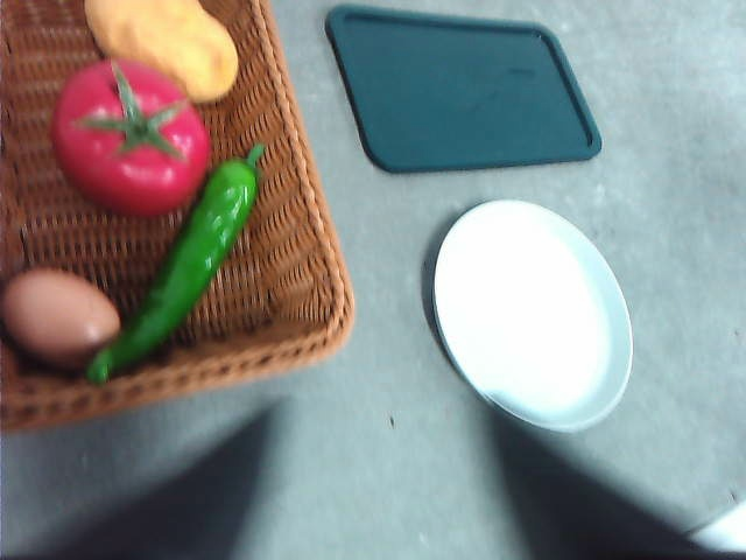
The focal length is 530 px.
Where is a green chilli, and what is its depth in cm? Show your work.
Position in the image: (187, 267)
Edges: (168, 257), (209, 284)
Apparent size = sqrt((209 - 168)**2 + (284 - 257)**2) = 49 px
True size ~ 2.8 cm
Distance = focal length * true size / apparent size = 530 * 2.8 / 49 = 30.3 cm
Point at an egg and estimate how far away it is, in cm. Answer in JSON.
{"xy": [56, 315], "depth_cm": 26.3}
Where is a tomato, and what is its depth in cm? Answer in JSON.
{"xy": [128, 139], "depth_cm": 27.8}
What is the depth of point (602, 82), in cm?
60.0
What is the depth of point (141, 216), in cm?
30.4
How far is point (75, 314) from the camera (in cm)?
26.6
